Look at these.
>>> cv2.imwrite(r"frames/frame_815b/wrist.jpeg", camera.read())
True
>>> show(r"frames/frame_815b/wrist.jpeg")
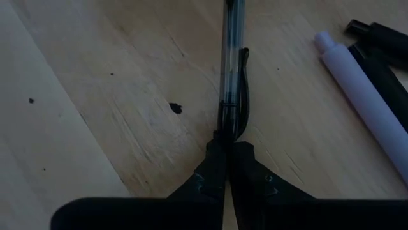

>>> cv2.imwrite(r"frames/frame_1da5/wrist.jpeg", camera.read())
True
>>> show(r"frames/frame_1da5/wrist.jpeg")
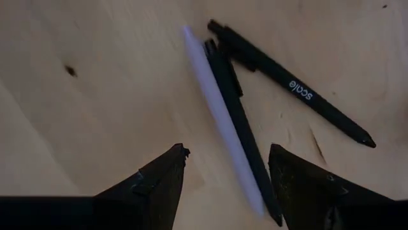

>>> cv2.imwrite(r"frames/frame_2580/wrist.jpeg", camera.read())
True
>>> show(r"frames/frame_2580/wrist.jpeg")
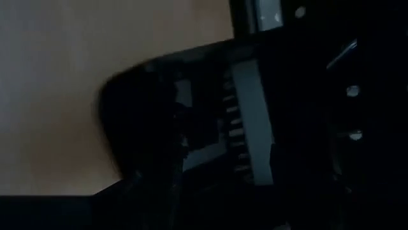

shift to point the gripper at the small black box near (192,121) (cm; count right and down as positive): [-2, -1]
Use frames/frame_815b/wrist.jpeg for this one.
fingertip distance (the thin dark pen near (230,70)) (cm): 4
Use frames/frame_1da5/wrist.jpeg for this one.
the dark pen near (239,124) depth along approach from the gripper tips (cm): 4
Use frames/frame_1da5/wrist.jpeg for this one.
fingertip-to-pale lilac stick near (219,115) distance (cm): 4
